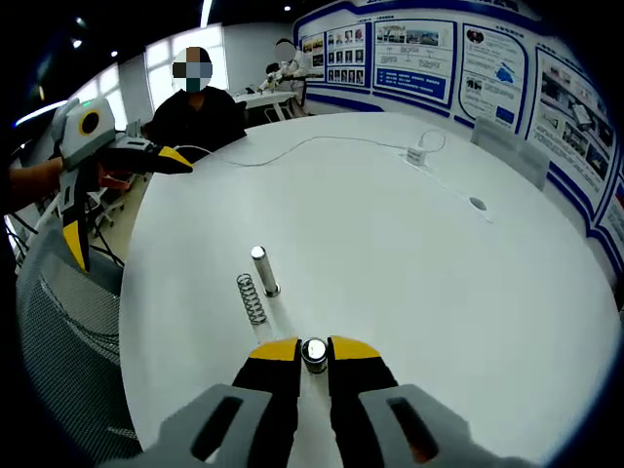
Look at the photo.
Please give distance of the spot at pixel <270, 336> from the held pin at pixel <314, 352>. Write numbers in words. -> Seven centimetres
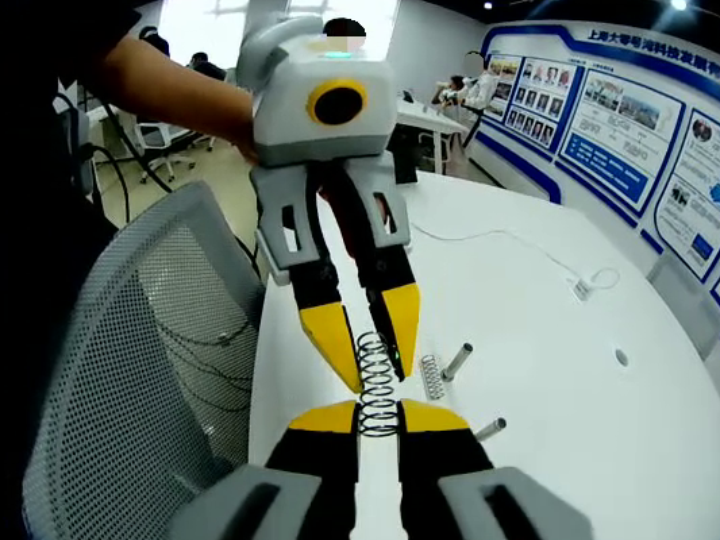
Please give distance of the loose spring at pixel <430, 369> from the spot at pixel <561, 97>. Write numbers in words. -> Three hundred twenty-five centimetres
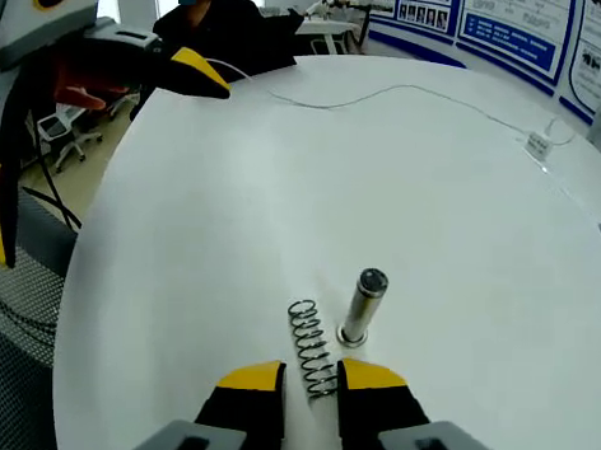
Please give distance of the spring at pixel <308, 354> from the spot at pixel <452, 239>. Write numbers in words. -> Thirteen centimetres
